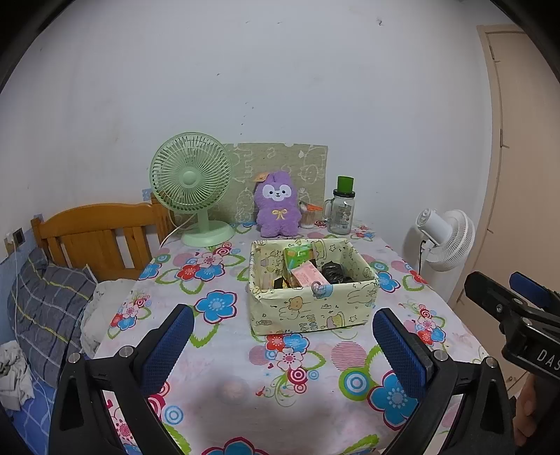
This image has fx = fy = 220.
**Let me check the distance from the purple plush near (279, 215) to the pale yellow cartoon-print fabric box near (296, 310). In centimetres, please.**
39.6 cm

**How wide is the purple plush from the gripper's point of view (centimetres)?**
12.6 cm

